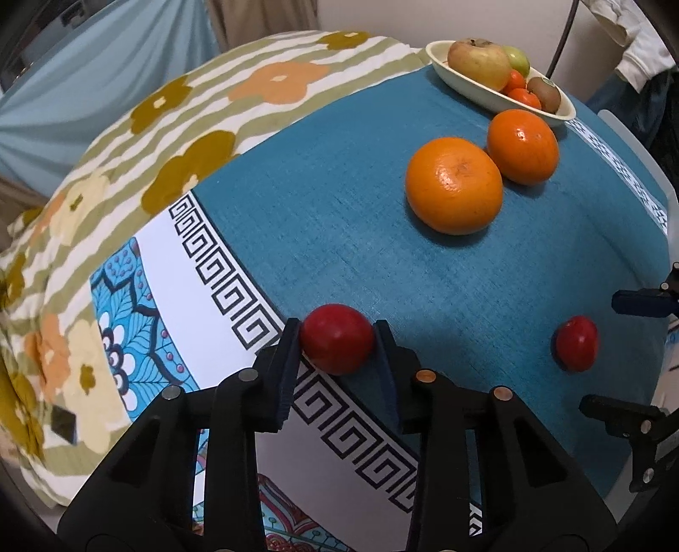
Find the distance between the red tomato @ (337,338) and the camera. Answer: 10.2 cm
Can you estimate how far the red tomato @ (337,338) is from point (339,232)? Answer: 7.2 cm
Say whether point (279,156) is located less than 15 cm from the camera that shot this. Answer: No
